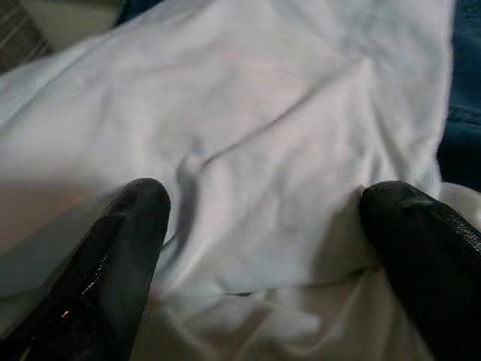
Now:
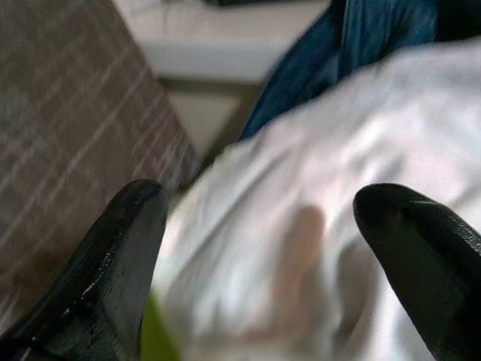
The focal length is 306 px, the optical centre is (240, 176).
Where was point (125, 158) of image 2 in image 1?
out of view
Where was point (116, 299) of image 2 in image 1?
on the gripper
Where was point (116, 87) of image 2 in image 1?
out of view
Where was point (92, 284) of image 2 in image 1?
on the gripper
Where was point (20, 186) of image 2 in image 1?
out of view
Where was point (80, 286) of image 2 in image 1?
on the gripper
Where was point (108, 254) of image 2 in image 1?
on the gripper
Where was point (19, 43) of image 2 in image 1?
out of view
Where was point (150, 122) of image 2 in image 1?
out of view
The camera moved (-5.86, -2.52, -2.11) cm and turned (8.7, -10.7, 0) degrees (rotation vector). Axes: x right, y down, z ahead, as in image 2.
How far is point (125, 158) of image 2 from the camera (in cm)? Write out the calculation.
In image 1: out of view, so can't triangulate
Depth by eye ~ 25.7 cm
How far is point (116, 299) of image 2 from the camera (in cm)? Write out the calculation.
In image 1: it moves with the camera, so can't triangulate
Depth by eye ~ 6.6 cm
